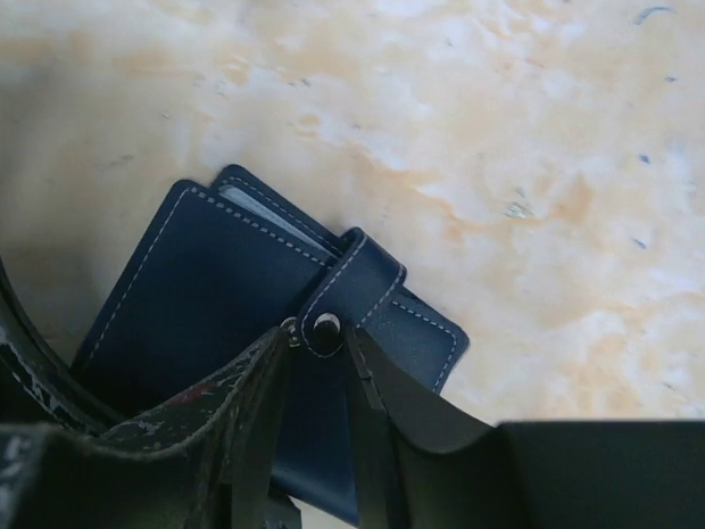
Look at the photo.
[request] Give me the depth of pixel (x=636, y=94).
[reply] 7.9 in.
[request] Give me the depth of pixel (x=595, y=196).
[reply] 7.7 in.
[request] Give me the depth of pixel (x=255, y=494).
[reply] 4.8 in.
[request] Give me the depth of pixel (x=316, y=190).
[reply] 6.3 in.
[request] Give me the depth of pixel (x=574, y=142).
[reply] 7.6 in.
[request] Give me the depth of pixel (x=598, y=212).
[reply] 7.7 in.
